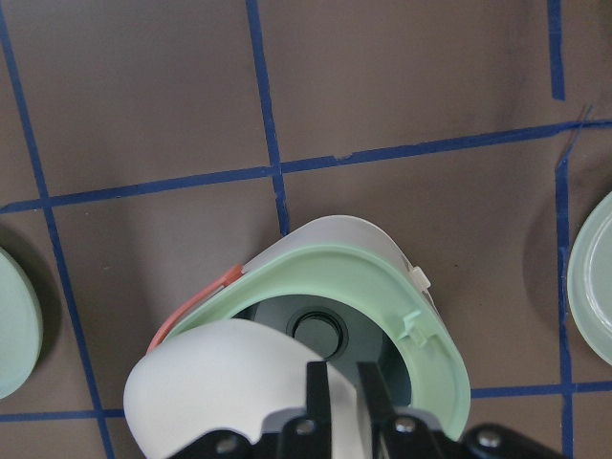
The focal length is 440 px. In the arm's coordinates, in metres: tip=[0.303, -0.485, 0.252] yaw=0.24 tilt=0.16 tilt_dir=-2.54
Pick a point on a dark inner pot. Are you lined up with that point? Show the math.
Dark inner pot: at (325, 330)
Where the gripper would land: (342, 385)
Offset right in the image ≈ -0.031 m
Offset up in the image ≈ -0.062 m (as if seen from straight overhead; perspective puts the point's pixel above the landing spot)
Image right, in the arm's axes = (cos(yaw), sin(yaw)) = (cos(0.24), sin(0.24)) = (0.971, 0.238)
Image up, in the arm's axes = (-sin(yaw), cos(yaw)) = (-0.238, 0.971)
Move = offset right × image right + offset up × image up = -0.031 × (0.971, 0.238) + (-0.062) × (-0.238, 0.971) = (-0.015, -0.068) m
Goal = tip + move = (0.303, -0.485) + (-0.015, -0.068) = (0.288, -0.553) m
Distance to move = √((-0.015)² + (-0.068)²) = 0.070 m
Lined up (within 0.02 m)? 0.070 ≥ 0.02, so no
